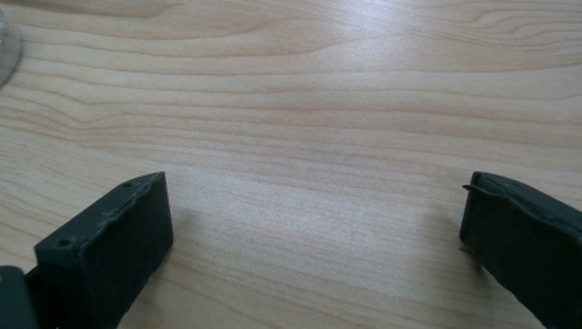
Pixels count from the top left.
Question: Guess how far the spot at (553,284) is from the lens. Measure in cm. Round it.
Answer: 6cm.

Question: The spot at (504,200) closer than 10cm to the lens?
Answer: Yes.

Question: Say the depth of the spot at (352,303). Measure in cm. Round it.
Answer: 9cm.

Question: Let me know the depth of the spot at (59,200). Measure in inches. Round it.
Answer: 4in.

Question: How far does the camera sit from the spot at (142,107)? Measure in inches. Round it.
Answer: 5in.

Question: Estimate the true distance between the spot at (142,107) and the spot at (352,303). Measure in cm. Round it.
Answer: 11cm.

